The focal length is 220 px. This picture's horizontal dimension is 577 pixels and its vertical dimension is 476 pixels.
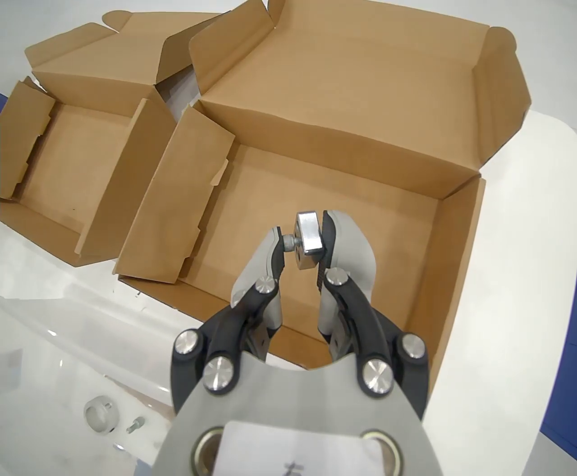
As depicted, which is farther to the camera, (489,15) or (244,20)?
(489,15)

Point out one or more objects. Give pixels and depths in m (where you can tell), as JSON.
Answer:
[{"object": "small bolt", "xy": [134, 424], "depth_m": 0.249}, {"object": "small metal T-bolt", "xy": [289, 243], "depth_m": 0.129}, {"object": "metal ring collar", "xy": [100, 414]}]

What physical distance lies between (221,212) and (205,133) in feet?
0.324

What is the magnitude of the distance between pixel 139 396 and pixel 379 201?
0.403 metres

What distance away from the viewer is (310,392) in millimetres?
55

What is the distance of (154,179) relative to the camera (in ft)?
0.730

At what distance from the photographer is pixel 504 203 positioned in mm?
249

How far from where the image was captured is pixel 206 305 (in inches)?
9.22

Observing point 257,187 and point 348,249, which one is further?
point 257,187

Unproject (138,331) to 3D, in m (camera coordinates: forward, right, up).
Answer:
(0.278, -0.212, -0.140)

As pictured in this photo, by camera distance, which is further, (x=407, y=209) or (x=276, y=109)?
(x=407, y=209)

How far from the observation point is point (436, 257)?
22.7 cm

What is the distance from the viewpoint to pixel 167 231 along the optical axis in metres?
0.237

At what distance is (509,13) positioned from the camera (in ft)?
1.043

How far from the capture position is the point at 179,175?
238 millimetres

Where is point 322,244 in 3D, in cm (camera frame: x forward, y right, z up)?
(11.8, 1.6, -0.9)

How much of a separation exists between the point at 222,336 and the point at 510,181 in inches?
14.03

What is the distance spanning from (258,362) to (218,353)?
0.012 metres
